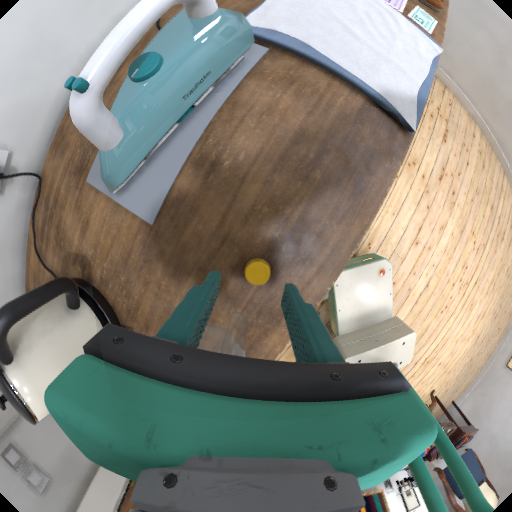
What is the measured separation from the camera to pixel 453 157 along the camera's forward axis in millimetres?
975

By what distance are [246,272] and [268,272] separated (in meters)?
0.026

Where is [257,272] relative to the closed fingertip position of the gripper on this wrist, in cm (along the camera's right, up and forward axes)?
(0.6, 1.3, 4.2)

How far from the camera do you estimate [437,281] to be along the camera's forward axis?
118.3cm

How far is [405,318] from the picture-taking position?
49.17 inches

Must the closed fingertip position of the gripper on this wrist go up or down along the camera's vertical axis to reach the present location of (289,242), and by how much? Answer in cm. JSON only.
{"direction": "up", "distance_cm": 4.9}

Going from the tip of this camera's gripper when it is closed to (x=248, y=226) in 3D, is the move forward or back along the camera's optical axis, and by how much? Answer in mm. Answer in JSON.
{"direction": "forward", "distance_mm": 44}

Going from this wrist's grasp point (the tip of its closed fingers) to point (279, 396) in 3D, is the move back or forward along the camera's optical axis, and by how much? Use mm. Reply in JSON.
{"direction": "back", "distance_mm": 151}

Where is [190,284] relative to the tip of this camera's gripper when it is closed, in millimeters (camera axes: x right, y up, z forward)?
(-83, -5, 62)

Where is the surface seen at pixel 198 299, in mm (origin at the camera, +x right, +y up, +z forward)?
(-38, -29, 134)

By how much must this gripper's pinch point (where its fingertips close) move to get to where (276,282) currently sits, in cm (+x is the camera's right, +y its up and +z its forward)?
(3.0, -0.1, 5.8)

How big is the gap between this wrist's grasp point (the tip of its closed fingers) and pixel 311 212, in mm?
117

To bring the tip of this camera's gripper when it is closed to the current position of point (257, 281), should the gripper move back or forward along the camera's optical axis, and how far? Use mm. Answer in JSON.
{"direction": "forward", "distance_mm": 45}

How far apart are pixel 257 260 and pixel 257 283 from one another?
0.028m

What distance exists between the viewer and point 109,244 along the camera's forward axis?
259mm

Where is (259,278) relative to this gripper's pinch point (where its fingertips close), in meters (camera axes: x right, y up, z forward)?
(0.008, 0.005, 0.044)

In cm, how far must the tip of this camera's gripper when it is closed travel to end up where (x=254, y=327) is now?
9.8

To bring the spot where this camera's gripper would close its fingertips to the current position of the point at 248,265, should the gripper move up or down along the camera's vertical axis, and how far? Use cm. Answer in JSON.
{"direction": "up", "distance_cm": 2.1}

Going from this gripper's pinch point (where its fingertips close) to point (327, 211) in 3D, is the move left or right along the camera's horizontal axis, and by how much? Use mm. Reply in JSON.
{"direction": "right", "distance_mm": 92}

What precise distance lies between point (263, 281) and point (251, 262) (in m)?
0.027
